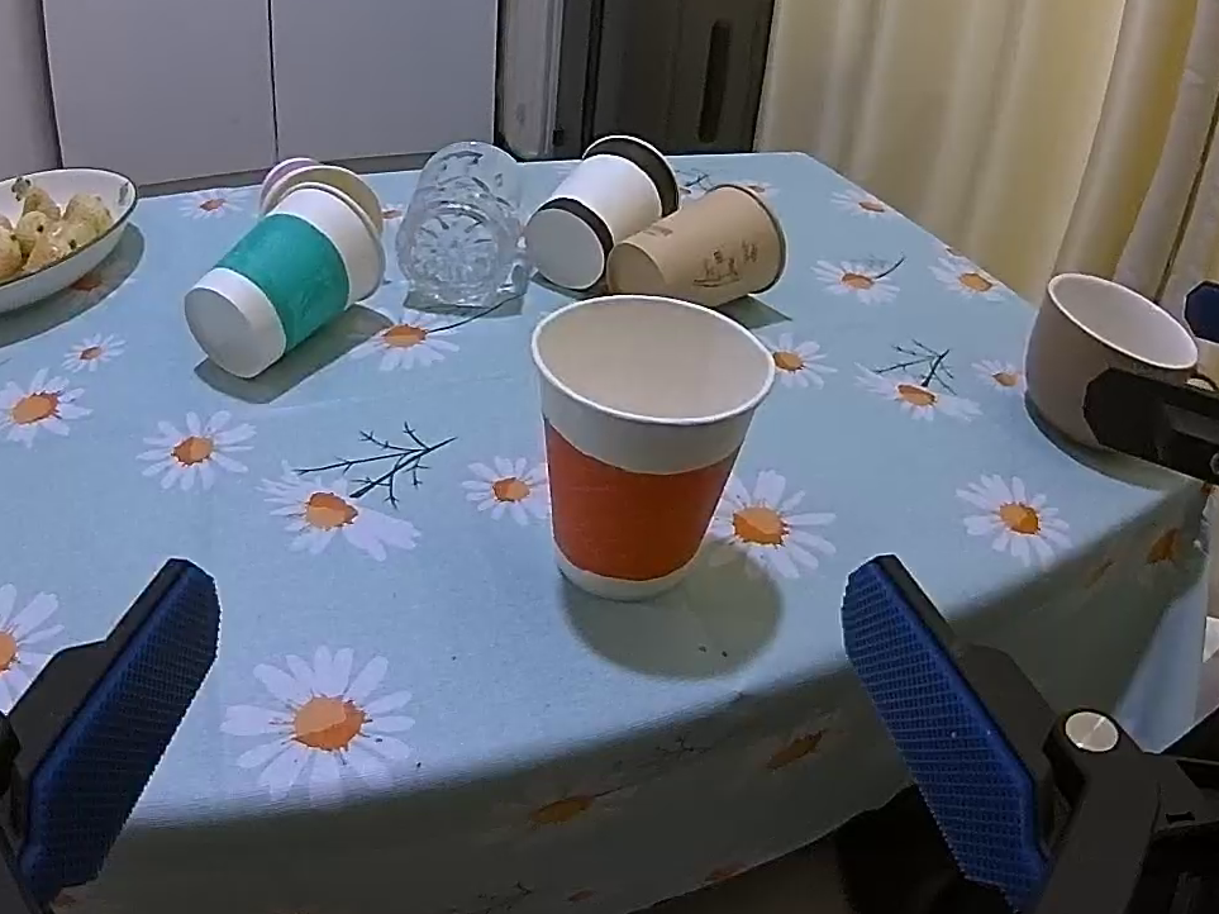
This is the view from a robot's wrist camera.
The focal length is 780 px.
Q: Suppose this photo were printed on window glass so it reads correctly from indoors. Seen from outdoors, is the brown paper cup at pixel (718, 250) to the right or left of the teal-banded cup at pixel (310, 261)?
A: Left
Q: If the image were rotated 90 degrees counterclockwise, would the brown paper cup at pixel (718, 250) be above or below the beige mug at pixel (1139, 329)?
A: Below
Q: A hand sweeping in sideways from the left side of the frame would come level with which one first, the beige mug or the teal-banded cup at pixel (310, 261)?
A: The teal-banded cup
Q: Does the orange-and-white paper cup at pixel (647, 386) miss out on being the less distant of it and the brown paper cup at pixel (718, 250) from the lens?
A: No
